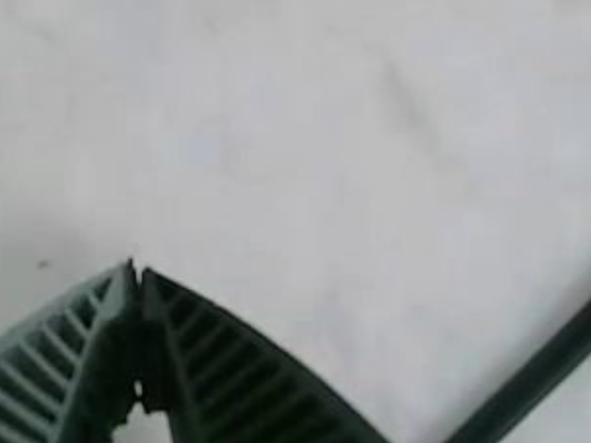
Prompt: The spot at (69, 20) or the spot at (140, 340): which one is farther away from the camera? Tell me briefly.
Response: The spot at (69, 20), by depth.

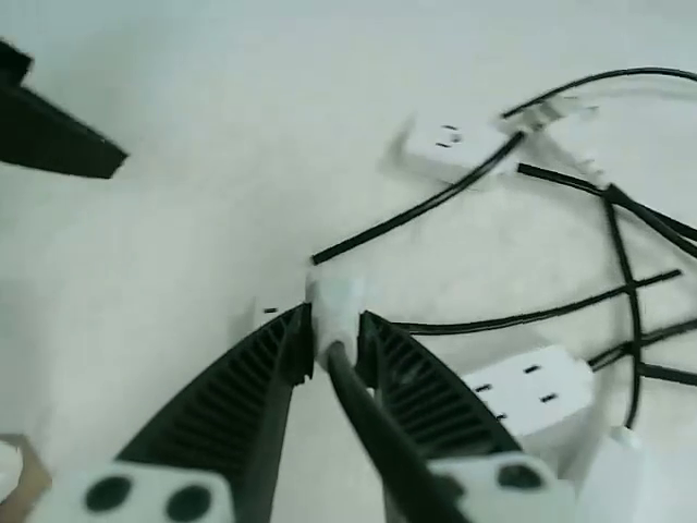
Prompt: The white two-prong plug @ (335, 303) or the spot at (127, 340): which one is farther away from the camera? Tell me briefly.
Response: The spot at (127, 340), by depth.

